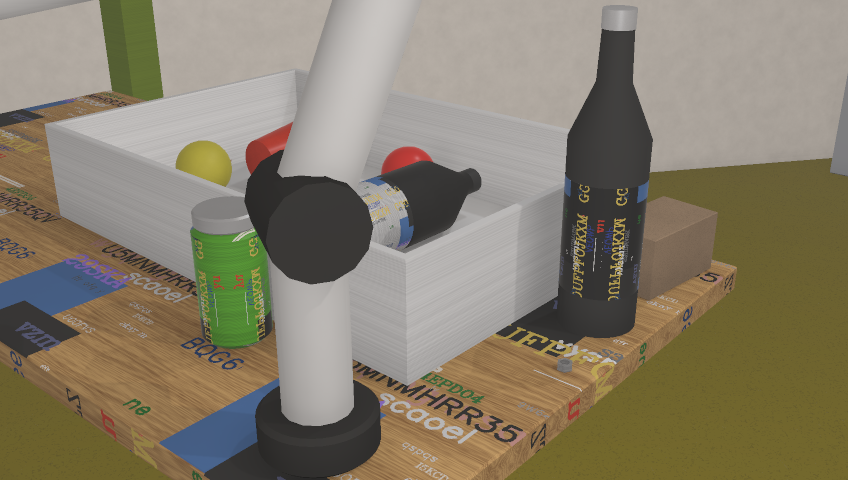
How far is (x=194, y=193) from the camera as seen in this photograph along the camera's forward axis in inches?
36.55

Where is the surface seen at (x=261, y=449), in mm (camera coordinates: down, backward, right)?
(158, -688, -122)

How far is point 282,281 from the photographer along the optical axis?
2.082 ft

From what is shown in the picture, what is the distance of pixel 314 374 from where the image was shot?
658mm

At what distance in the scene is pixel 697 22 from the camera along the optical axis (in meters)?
3.60

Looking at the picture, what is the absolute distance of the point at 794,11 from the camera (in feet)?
12.03

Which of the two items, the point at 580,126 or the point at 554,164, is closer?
the point at 580,126

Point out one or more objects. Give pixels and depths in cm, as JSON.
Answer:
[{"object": "jar", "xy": [230, 274], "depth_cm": 81.3}]

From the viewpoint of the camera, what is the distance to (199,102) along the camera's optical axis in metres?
1.26

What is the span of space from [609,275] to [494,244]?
11.0 cm

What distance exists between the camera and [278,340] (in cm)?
66.3

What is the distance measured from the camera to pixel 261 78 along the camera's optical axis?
52.34 inches

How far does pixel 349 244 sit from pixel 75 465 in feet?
5.43

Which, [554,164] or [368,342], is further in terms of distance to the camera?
[554,164]

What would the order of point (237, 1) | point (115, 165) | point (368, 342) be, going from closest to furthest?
point (368, 342)
point (115, 165)
point (237, 1)

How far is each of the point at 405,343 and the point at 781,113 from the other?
11.396 ft

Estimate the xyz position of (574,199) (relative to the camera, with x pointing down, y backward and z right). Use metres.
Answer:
(-0.037, -0.828, 0.136)

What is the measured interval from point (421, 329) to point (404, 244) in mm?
238
